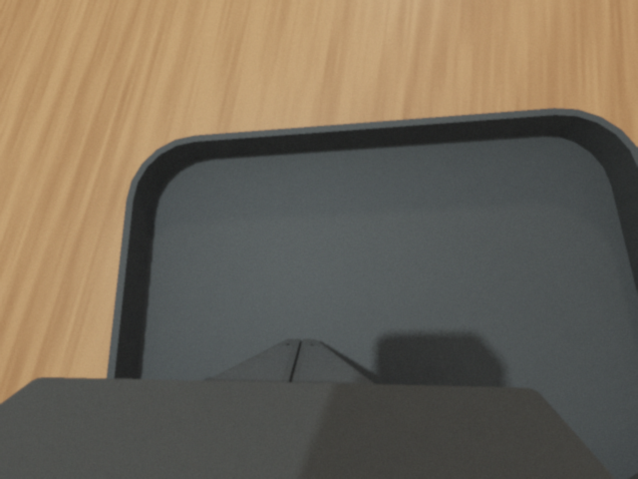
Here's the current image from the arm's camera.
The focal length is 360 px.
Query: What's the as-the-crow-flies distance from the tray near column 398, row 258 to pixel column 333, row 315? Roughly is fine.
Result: Close to 3 centimeters.
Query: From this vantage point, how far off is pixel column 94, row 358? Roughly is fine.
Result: It's roughly 14 centimeters from the lens.
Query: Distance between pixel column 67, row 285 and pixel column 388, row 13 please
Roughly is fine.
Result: Somewhere around 19 centimeters.
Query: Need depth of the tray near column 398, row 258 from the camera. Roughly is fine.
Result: Around 14 centimeters.
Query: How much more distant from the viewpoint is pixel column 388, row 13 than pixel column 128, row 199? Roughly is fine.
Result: Roughly 3 centimeters farther from the camera.
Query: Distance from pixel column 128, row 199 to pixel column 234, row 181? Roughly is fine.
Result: My estimate is 4 centimeters.
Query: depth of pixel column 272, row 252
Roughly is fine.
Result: Maybe 14 centimeters.
